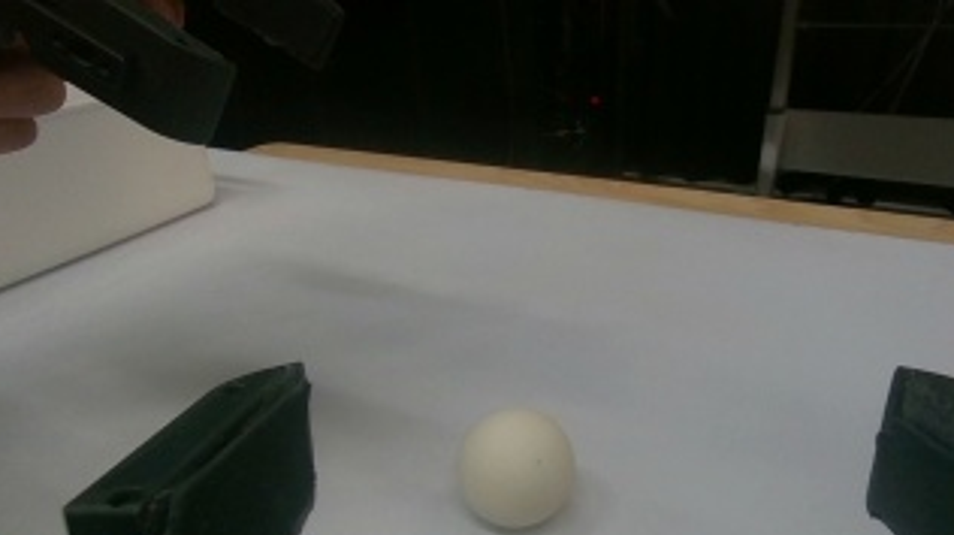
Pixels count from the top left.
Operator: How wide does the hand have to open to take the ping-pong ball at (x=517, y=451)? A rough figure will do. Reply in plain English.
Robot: The breadth of the ping-pong ball at (x=517, y=451) is about 4 cm.
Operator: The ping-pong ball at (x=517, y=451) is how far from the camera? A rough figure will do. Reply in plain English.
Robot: The estimated depth of the ping-pong ball at (x=517, y=451) from the camera is 20 cm.
